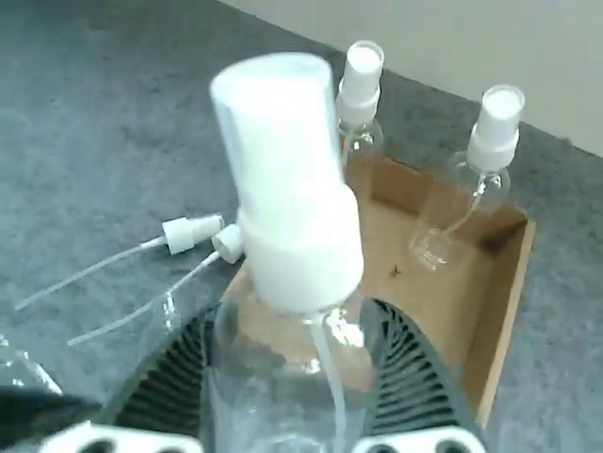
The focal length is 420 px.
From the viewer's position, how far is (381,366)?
0.323 ft

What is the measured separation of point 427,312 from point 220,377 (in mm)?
211

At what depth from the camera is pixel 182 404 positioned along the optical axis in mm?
84

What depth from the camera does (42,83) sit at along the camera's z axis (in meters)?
0.38

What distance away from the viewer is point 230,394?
10.1 centimetres

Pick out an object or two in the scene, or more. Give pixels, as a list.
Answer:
- clear bottle (273, 387)

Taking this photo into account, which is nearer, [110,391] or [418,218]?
[110,391]

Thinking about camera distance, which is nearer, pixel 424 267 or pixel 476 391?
pixel 476 391

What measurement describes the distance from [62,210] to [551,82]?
0.40 metres

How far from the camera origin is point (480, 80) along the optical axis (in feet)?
1.28

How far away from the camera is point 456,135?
15.10 inches

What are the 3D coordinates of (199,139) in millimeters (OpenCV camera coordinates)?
(-96, -74, 360)

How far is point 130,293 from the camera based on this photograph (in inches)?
11.04

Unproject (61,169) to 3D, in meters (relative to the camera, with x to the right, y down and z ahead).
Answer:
(-0.196, -0.045, 0.332)

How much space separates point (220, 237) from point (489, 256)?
0.19 metres

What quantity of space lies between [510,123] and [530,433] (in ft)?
0.60

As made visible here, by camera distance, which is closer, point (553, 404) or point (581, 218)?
point (553, 404)

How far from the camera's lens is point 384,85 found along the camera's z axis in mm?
415
